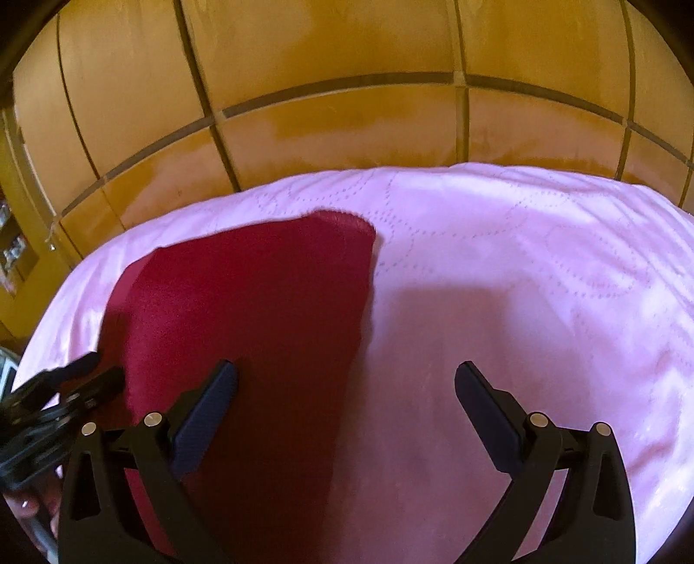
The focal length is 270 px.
From the camera's viewpoint, the closer of the point at (498, 174) and the point at (464, 343) is the point at (464, 343).
From the camera's viewpoint, the closer of the point at (450, 171) and the point at (509, 332) is the point at (509, 332).
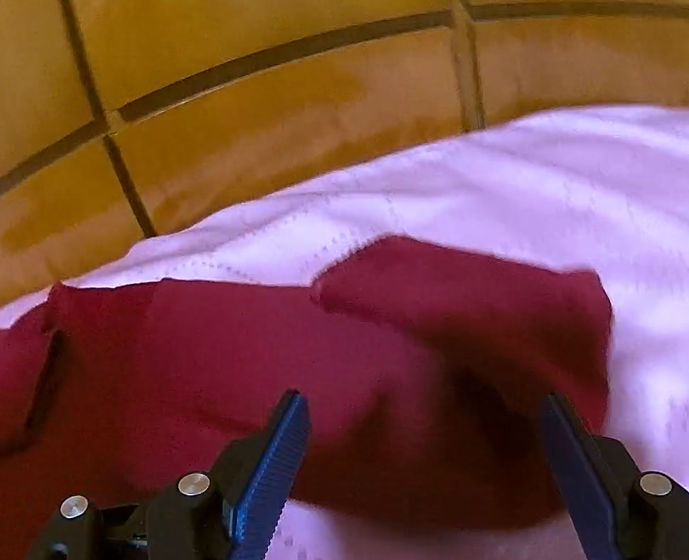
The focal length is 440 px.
From the camera's viewpoint, the closer of the point at (95, 358) and the point at (151, 397) is the point at (151, 397).
From the camera's viewpoint, the closer of the point at (345, 539) and the point at (551, 552) is the point at (551, 552).
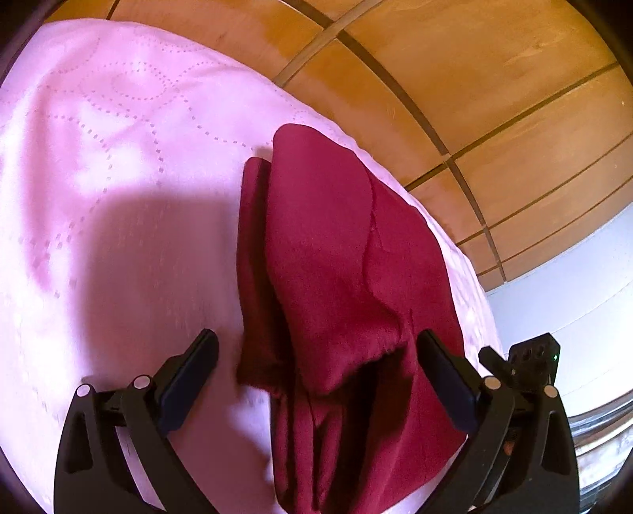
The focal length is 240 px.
From the camera's viewpoint, the closer of the point at (283, 111) and the point at (221, 423) is the point at (221, 423).
From the camera's viewpoint, the closer of the point at (458, 214) and the point at (501, 301) is the point at (458, 214).
